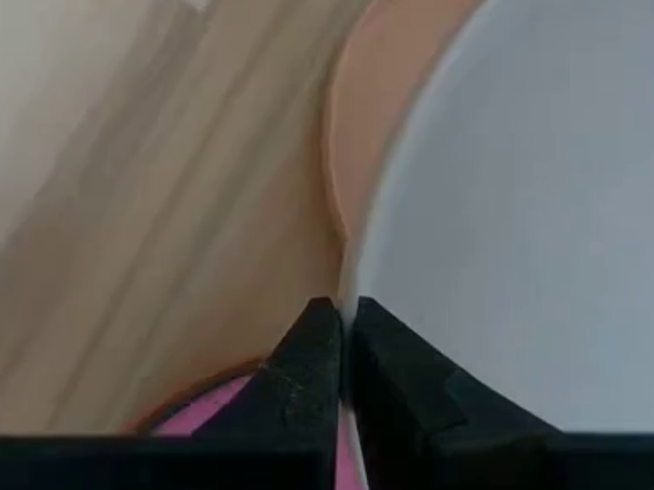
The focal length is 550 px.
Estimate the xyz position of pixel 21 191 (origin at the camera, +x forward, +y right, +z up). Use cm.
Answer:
(21.3, -12.3, 2.1)

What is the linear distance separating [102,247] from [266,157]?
0.286 feet

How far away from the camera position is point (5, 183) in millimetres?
210

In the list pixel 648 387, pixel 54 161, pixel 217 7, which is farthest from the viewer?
pixel 217 7

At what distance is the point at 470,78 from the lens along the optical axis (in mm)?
110

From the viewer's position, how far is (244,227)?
26.1cm

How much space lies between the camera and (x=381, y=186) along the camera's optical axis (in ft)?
0.356

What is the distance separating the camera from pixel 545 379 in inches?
5.51

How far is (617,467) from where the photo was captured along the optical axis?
3.7 centimetres

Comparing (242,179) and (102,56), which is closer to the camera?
(102,56)

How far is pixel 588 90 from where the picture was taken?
121 mm

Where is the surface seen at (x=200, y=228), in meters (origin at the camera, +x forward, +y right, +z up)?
(0.251, -0.058, 0.008)

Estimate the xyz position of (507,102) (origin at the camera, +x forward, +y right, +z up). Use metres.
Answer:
(0.115, 0.037, 0.030)

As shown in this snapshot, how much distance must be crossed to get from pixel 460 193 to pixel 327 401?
0.066 metres

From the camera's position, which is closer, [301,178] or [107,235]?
[107,235]

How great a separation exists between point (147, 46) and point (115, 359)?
13.7 cm

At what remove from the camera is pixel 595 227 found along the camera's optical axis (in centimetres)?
13.4

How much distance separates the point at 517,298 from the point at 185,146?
0.168 meters

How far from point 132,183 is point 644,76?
0.191m

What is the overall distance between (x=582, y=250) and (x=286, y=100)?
0.575 feet

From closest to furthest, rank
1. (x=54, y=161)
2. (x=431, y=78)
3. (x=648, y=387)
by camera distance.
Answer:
(x=431, y=78) < (x=648, y=387) < (x=54, y=161)

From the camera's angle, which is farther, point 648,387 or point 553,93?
point 648,387

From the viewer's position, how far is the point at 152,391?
0.794 feet
